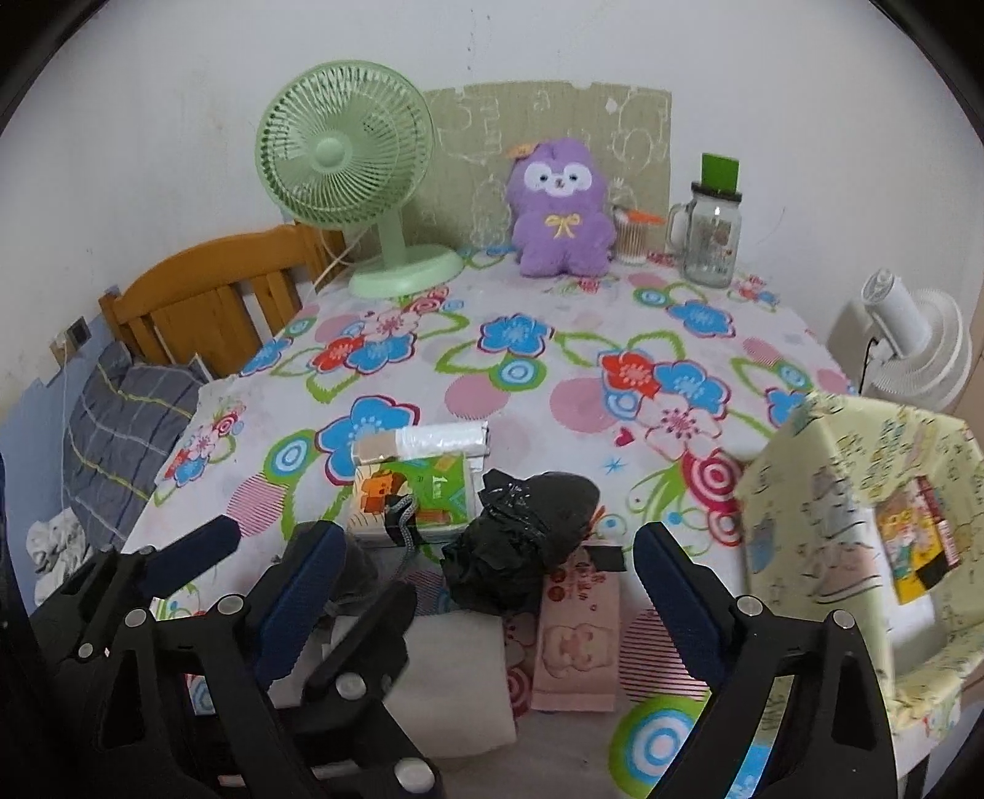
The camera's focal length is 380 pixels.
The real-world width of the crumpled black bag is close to 4.6 cm.
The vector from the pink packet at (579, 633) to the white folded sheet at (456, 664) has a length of 6.0 cm.
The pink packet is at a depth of 15.8 cm.
